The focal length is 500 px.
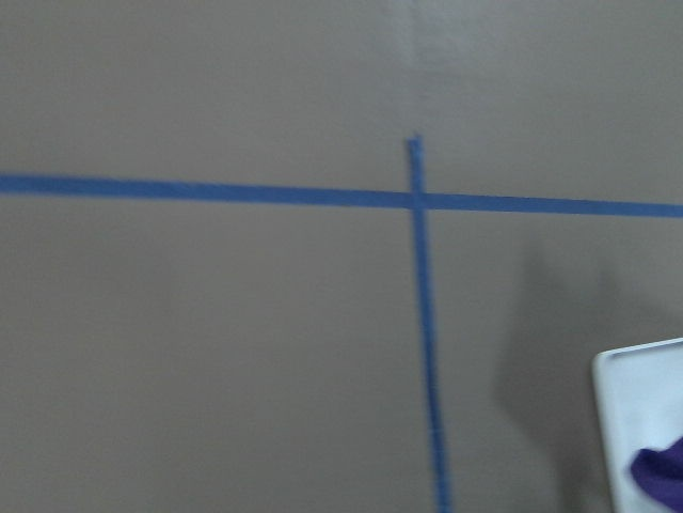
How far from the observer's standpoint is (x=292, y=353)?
0.938 feet

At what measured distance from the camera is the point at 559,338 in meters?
0.32

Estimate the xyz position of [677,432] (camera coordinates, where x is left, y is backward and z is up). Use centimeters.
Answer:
(-22.4, -33.0, -11.6)

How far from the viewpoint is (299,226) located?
299mm

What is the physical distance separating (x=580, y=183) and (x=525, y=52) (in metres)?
0.10

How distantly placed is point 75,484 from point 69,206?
146 millimetres

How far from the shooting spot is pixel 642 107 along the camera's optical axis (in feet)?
1.22

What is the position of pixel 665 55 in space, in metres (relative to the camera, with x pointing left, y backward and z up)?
(-0.252, -0.384, 0.159)

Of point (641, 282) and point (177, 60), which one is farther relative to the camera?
point (641, 282)

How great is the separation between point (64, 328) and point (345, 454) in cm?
16.8

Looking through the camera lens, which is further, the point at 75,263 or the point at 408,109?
the point at 408,109

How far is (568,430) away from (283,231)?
21.8 centimetres

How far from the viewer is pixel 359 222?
30.7cm

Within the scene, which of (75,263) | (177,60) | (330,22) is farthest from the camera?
(330,22)

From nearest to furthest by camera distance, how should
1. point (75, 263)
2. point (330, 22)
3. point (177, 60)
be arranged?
point (75, 263) → point (177, 60) → point (330, 22)

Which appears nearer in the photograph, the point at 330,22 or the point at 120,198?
the point at 120,198

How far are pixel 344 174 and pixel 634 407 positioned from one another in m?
0.24

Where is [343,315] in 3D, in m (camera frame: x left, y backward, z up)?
(-0.001, -0.296, -0.034)

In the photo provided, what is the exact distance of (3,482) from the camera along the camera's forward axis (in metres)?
0.24

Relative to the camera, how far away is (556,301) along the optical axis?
1.076 ft

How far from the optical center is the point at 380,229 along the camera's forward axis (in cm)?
31.0

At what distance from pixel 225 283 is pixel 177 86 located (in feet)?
0.40

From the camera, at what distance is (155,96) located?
0.29 metres
